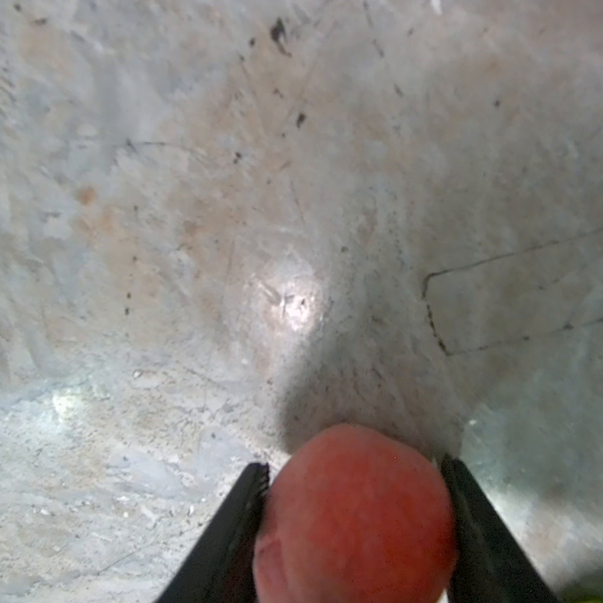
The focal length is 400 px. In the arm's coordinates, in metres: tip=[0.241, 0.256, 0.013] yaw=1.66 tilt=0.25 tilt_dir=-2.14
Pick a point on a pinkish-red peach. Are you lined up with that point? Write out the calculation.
Pinkish-red peach: pixel (358, 525)
Where the gripper would land: (347, 483)
Error right in the image ~ 0.005 m
Error up in the image ~ 0.011 m (measured in the arm's xy plane; from this camera angle, the point appears below the landing spot)
Image right, in the arm's axes = (cos(yaw), sin(yaw)) = (cos(1.66), sin(1.66)) = (-0.089, 0.996)
Image up, in the arm's axes = (-sin(yaw), cos(yaw)) = (-0.996, -0.089)
Move = error right * image right + error up * image up = 0.005 * (-0.089, 0.996) + 0.011 * (-0.996, -0.089) = (-0.011, 0.004) m
Target = tip + move = (0.241, 0.256) + (-0.011, 0.004) = (0.230, 0.260) m
Length of the move = sqrt((-0.011)**2 + 0.004**2) = 0.012 m
Lined up (within 0.02 m)? 0.012 < 0.02, so yes
